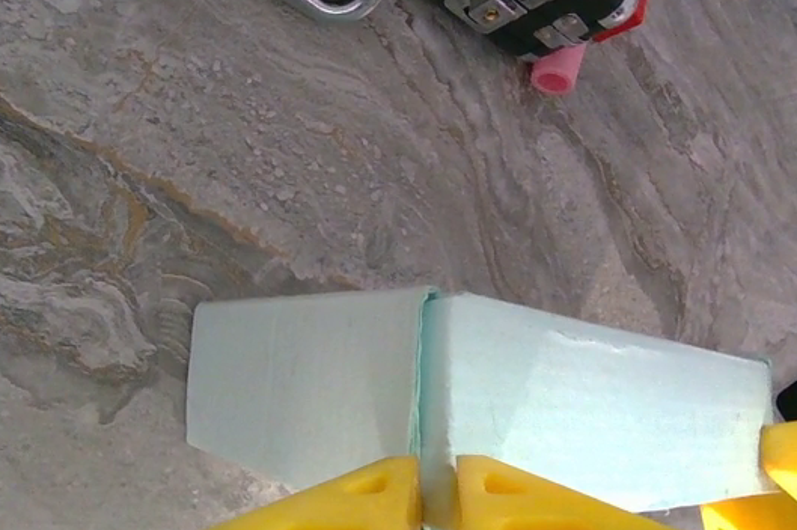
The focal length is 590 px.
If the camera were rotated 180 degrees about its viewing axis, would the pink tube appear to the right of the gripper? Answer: no
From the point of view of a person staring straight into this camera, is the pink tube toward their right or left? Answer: left
